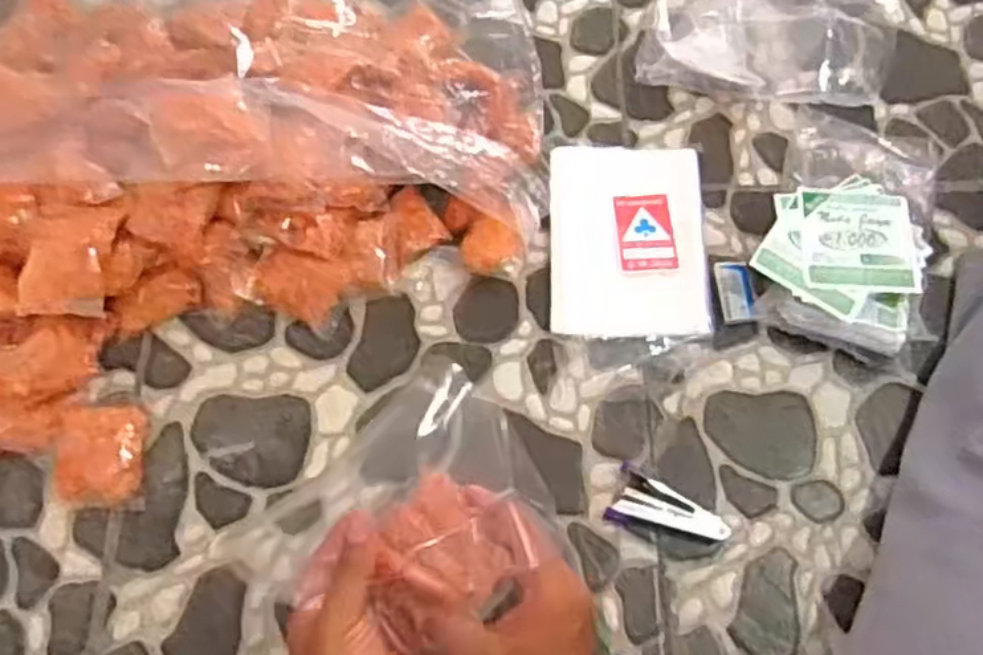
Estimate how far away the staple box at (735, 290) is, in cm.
78.6
